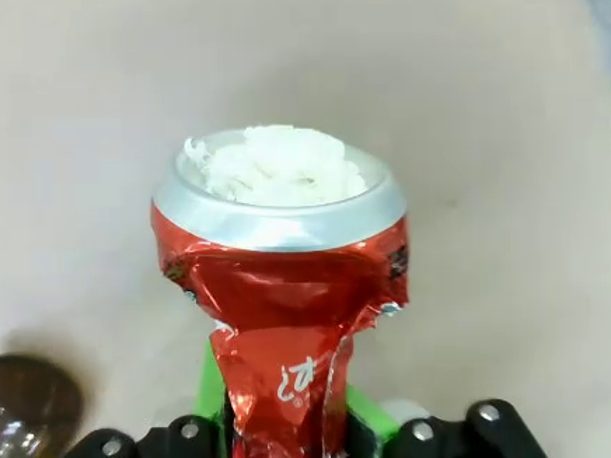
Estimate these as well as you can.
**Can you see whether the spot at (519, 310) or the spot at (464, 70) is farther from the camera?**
The spot at (519, 310)

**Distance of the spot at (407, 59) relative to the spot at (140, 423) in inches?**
Around 8.5 in

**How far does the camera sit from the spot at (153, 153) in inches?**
Around 8.0 in

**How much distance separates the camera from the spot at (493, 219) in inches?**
Around 8.9 in

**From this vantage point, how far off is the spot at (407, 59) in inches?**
Around 8.0 in

